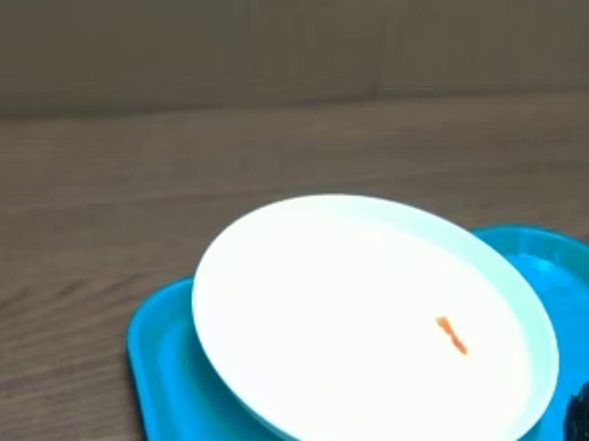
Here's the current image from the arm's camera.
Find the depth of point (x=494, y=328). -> 35.8 centimeters
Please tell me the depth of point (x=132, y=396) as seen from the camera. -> 31.6 centimeters
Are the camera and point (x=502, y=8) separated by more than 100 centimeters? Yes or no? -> no
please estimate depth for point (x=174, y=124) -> 58.4 centimeters
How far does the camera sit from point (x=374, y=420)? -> 30.6 centimeters
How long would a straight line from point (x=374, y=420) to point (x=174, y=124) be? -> 36.1 centimeters
